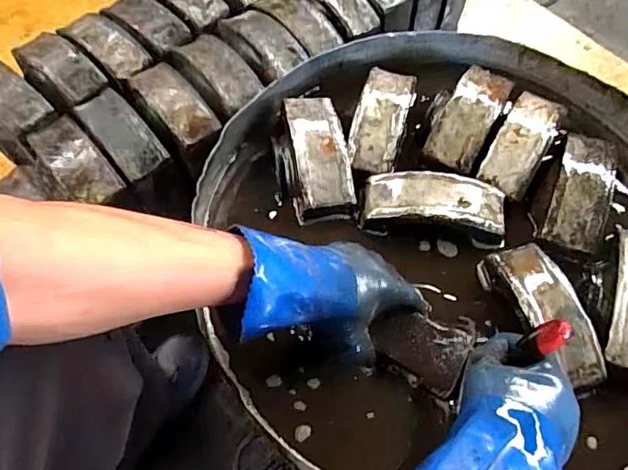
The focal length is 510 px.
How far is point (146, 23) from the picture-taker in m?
0.753

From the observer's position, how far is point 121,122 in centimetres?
66.4

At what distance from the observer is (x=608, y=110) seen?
0.651 m

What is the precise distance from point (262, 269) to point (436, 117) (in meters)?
0.342

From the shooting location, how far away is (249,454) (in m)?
0.768

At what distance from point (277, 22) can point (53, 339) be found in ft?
1.839

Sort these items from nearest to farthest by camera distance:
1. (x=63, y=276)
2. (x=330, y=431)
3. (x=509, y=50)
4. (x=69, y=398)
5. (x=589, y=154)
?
1. (x=63, y=276)
2. (x=69, y=398)
3. (x=330, y=431)
4. (x=589, y=154)
5. (x=509, y=50)

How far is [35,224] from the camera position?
320mm

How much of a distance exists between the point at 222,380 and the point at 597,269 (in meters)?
0.560

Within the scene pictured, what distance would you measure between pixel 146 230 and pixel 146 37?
481 millimetres

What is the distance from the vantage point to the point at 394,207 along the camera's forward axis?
56.3 centimetres

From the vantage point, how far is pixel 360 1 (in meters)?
0.775

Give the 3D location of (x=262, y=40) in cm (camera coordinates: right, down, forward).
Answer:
(-7.2, -27.6, 74.0)

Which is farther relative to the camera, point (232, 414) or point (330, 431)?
point (232, 414)

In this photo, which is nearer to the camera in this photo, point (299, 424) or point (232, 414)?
point (299, 424)

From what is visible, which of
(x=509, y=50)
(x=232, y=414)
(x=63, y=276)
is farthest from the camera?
(x=232, y=414)

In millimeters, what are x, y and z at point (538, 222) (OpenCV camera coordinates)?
(261, -14, 583)

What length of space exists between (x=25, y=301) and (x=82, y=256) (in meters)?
0.042

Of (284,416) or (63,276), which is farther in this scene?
(284,416)

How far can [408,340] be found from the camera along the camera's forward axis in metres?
0.509

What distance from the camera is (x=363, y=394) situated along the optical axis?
0.495 metres

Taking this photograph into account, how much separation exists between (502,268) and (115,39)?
23.77 inches

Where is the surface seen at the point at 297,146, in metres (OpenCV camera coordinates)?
(-0.018, -0.100, 0.585)
